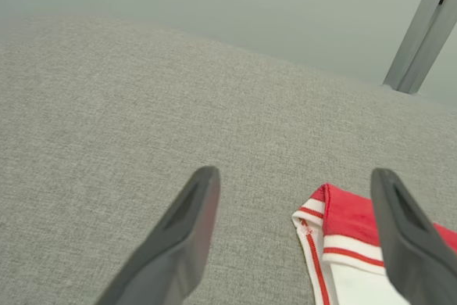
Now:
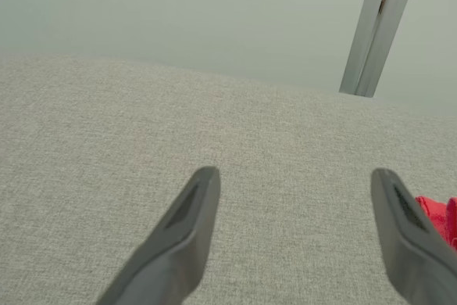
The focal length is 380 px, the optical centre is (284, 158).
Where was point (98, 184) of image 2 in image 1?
[167, 172]
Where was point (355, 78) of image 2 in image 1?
[401, 70]
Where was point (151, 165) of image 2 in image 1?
[218, 156]
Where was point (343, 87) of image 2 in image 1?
[387, 79]
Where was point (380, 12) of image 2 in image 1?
[441, 6]
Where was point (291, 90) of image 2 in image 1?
[350, 84]
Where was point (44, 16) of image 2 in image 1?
out of view
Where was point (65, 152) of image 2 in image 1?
[132, 132]
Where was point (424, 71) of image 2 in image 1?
out of view
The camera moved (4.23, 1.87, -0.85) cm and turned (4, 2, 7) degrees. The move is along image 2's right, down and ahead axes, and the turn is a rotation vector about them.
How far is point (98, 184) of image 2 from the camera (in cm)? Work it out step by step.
In image 1: (167, 172)
Lens distortion: small
Without the rotation = (167, 172) rotated by (-4, -2, -7) degrees = (156, 214)
Disparity in x = 156 − 98 = 58 px
Pixels from centre = 156 − 284 = -128 px
Depth = (focal length × move right − pixels from centre × move ahead) / disparity = (380 × 4.23 − (-128) × (-0.85)) / 58 = (1607.4 − 108.8) / 58 = 1498.6 / 58 = 25.8 cm
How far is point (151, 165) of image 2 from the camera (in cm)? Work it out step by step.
In image 1: (218, 156)
Lens distortion: small
Without the rotation = (218, 156) rotated by (-4, -2, -7) degrees = (206, 192)
Disparity in x = 206 − 151 = 55 px
Pixels from centre = 206 − 284 = -78 px
Depth = (focal length × move right − pixels from centre × move ahead) / disparity = (380 × 4.23 − (-78) × (-0.85)) / 55 = (1607.4 − 66.3) / 55 = 1541.1 / 55 = 28.0 cm
